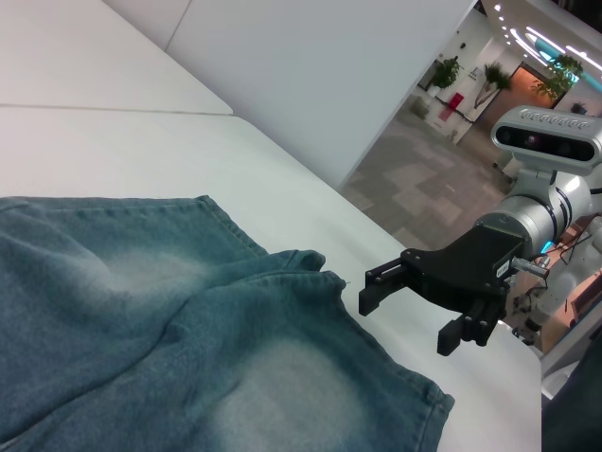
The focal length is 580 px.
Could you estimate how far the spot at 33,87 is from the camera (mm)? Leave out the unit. 588
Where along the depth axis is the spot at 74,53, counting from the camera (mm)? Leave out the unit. 731
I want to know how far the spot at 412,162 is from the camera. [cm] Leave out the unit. 389.3
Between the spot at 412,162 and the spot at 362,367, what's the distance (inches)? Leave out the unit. 138.2
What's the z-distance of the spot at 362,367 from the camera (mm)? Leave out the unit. 497
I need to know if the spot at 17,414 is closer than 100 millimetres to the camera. No.
